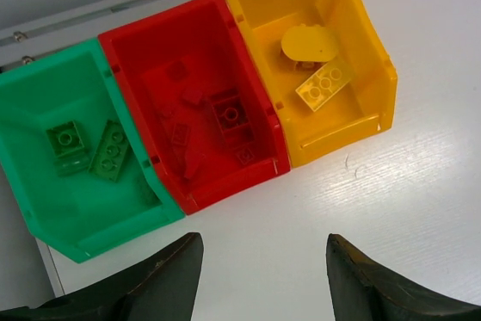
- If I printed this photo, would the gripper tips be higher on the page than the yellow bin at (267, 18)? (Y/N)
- N
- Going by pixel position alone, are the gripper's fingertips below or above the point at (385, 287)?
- above
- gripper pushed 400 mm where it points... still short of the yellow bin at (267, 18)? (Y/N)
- N
